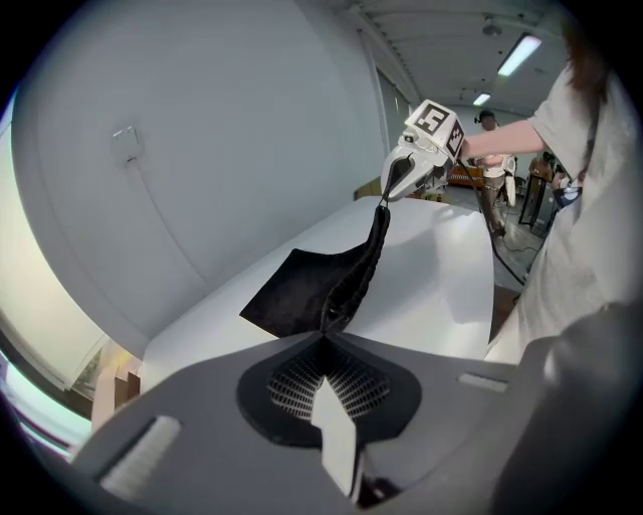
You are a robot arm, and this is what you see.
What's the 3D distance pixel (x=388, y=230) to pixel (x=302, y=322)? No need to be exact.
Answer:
Roughly 378 mm.
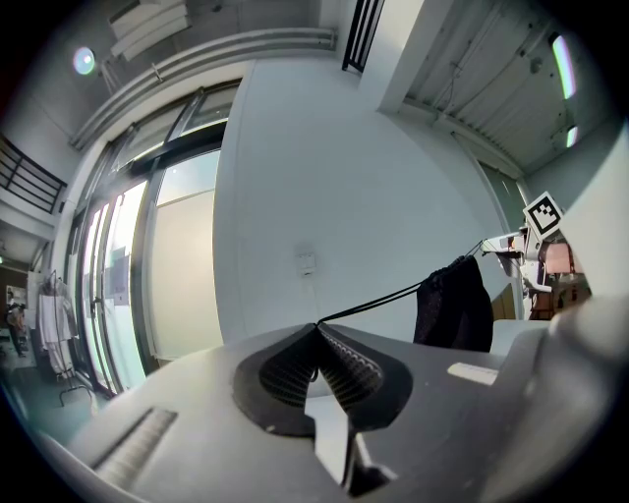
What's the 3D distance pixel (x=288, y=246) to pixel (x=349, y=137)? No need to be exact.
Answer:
Roughly 786 mm.
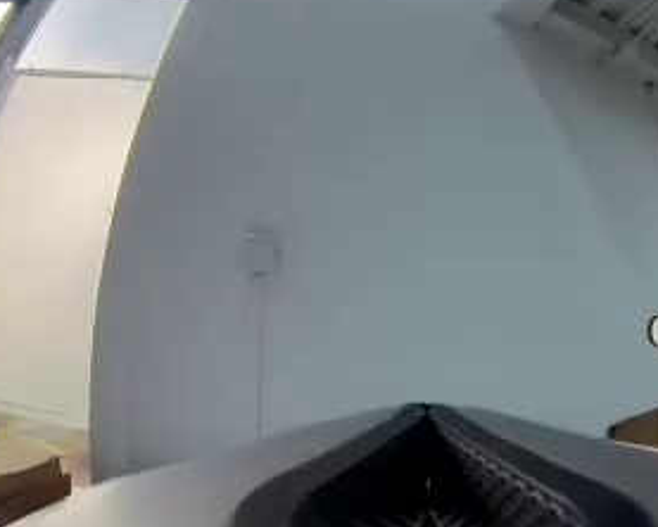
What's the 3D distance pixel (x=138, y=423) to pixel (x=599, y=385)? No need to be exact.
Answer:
Roughly 1295 mm.
